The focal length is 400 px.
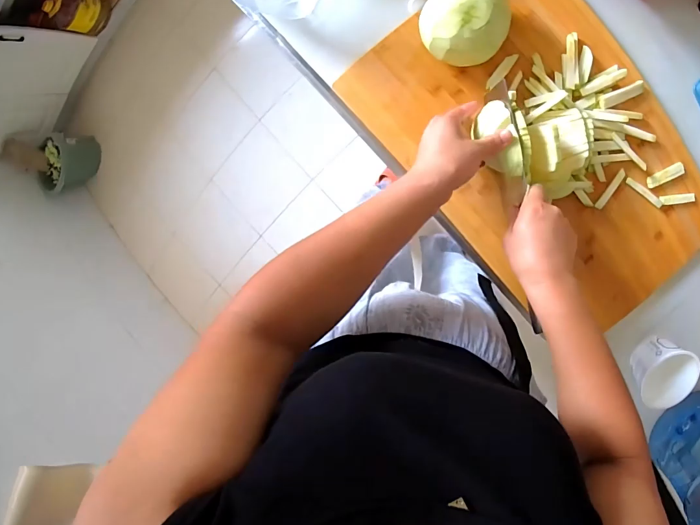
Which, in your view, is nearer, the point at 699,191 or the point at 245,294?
the point at 245,294

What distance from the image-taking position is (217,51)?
4.384 feet

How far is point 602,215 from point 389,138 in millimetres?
317

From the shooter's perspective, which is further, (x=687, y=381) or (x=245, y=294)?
(x=687, y=381)

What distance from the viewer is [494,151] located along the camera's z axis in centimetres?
38.8

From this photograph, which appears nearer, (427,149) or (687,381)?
(427,149)

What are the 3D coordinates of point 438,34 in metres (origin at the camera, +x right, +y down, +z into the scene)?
(0.089, -0.263, 0.395)

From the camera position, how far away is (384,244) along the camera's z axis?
1.243 feet

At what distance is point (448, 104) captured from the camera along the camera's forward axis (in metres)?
0.478

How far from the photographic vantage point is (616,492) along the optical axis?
0.226 metres

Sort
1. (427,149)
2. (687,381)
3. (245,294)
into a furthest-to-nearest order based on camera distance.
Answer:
(687,381), (427,149), (245,294)

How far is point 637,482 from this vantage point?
0.760 feet

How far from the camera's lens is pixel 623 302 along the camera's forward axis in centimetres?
51.0

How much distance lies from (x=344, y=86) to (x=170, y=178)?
126.1cm

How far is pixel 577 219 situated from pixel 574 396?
0.889 ft

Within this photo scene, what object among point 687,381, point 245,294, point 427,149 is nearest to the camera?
point 245,294

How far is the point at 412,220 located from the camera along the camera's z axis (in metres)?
0.376

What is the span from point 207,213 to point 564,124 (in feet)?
4.650

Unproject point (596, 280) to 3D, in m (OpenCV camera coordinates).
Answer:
(0.360, 0.030, 0.504)

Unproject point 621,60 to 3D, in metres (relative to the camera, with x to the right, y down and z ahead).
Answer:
(0.359, -0.286, 0.400)

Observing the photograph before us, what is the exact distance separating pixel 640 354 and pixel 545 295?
0.330 m

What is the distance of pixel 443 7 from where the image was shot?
37.8 centimetres

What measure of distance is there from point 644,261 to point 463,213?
294mm
